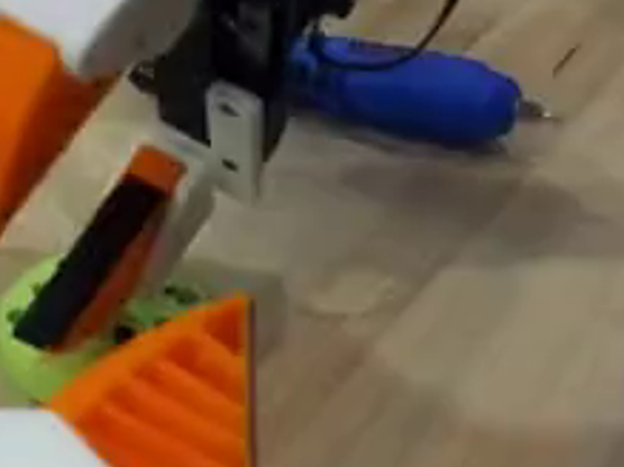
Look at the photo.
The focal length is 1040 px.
Give the depth of the spot at x=559, y=371 relative to the camera. Measure in millimetres.
=> 434
Given 1000mm, is the spot at x=274, y=300 nearer the camera than that? Answer yes or no.
=> yes
Tell me the distance from the viewpoint to the spot at x=223, y=234. Measure in millimetres.
=> 503
Hey, which is nearer the camera, the spot at x=326, y=75 or the spot at x=166, y=377?
=> spot at x=166, y=377
